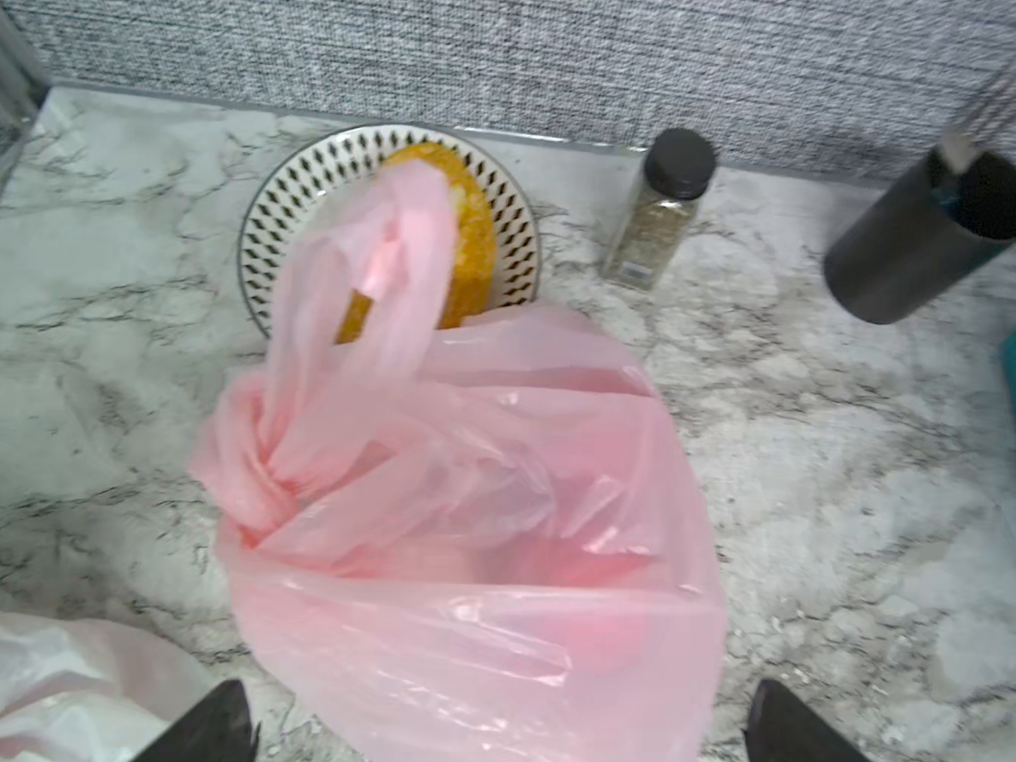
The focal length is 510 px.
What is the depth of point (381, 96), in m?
0.434
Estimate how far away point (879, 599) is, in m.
0.329
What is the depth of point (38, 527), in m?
0.298
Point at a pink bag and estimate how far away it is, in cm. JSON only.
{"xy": [465, 545], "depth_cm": 18.4}
